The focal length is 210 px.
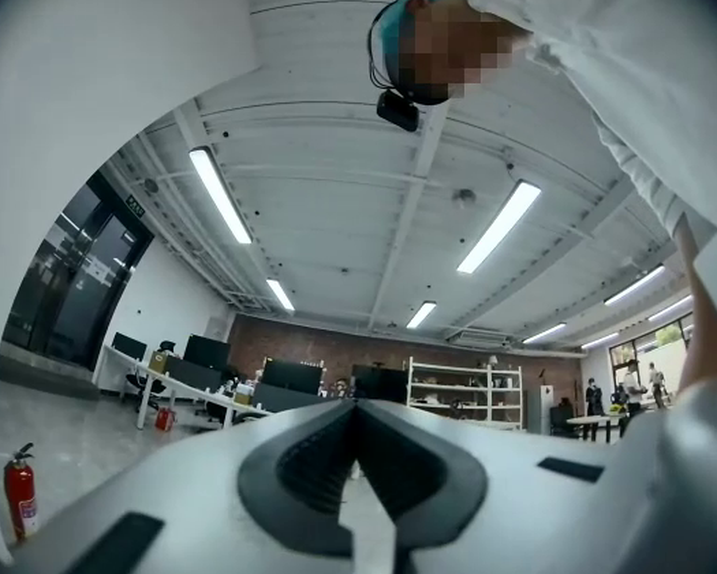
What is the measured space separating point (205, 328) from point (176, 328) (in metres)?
0.815

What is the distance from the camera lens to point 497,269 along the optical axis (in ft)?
8.628

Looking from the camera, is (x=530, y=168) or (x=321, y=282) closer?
(x=530, y=168)

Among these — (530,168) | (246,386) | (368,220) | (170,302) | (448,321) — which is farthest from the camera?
(448,321)

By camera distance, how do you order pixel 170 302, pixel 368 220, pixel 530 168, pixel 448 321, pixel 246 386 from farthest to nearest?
pixel 448 321
pixel 170 302
pixel 368 220
pixel 246 386
pixel 530 168

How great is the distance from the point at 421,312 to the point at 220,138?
138.77 inches

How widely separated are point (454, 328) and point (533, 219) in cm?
313.0

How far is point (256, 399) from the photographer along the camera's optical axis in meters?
1.692

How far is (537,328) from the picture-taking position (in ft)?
12.726

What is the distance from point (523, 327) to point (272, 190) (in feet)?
18.901

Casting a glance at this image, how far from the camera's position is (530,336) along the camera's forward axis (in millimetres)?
3984

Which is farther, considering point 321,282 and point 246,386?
point 321,282

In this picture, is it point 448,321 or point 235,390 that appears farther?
point 448,321

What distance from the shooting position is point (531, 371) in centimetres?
443.8

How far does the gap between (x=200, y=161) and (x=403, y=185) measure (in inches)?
68.15

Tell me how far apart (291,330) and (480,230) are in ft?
13.885

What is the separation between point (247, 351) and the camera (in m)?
4.310

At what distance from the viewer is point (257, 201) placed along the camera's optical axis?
85.32 inches

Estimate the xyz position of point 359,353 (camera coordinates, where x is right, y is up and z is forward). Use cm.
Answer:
(3.2, -151.2, 455.1)

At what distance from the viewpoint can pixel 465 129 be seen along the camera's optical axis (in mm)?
1244

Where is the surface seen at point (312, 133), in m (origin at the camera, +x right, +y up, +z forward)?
(-0.372, 1.258, 1.461)

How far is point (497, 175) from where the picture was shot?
1.500 metres

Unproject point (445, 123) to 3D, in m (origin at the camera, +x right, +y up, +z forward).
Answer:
(0.638, 1.211, 1.247)
